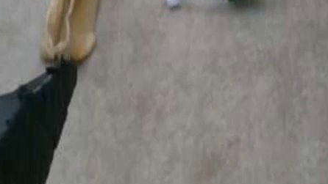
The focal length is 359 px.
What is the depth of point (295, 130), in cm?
41.6
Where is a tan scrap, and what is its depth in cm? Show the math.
Location: (73, 6)
Edges: (51, 1), (99, 8)
Span in pixels = √((99 − 51)² + (8 − 1)²) = 49 px
True span ≈ 7.0 cm
Depth = focal length × true span ÷ span in pixels = 359 × 7.0 ÷ 49 = 51.3 cm
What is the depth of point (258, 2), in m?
0.55
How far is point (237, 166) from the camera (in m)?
0.40
